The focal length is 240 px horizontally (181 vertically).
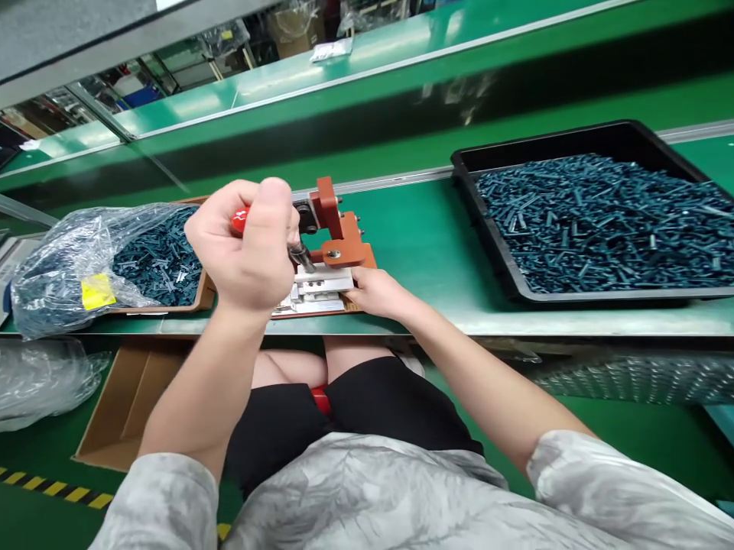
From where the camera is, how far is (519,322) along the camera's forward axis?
0.411 meters

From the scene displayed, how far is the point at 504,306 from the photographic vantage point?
0.427 meters

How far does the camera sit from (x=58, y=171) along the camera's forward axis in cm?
92.3

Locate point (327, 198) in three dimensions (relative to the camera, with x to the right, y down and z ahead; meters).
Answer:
(-0.039, -0.102, 0.238)

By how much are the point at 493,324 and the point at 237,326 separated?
0.368 m

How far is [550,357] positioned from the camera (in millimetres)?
745

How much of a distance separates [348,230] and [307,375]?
504 millimetres

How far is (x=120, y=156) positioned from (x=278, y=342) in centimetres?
152.3

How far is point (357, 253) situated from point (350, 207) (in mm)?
289

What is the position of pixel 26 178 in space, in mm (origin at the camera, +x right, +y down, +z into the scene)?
(-2248, -882, 1008)

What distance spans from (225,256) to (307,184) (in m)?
1.030

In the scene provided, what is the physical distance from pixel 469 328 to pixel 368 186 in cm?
41.6

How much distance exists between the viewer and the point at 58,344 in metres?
0.890

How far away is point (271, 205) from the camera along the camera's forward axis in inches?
4.17

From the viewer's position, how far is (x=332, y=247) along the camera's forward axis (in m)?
0.301

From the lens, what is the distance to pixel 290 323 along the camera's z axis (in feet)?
1.298

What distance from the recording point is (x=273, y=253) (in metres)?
0.113

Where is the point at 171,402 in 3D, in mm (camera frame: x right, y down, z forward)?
(-172, 156, 175)
